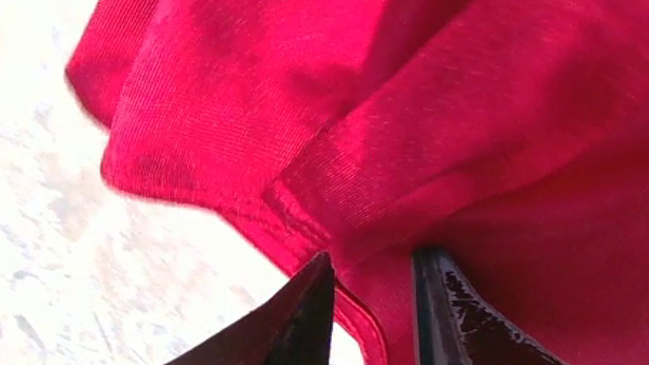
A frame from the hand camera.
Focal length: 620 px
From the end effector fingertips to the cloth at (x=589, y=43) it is 7.0 cm.
